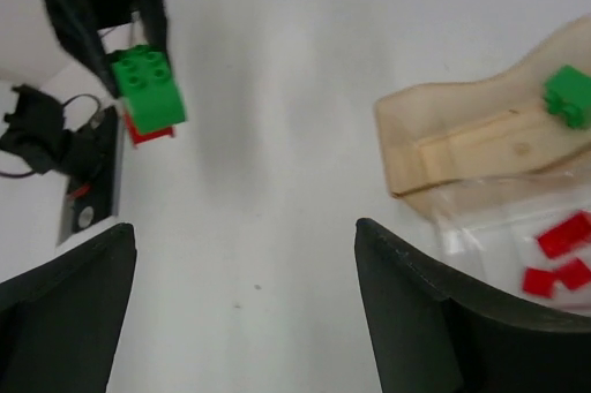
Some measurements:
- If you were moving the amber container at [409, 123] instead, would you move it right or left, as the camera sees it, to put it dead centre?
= left
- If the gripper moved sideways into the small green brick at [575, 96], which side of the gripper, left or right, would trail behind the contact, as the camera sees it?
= left
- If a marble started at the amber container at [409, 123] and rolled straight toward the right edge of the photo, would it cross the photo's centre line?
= no
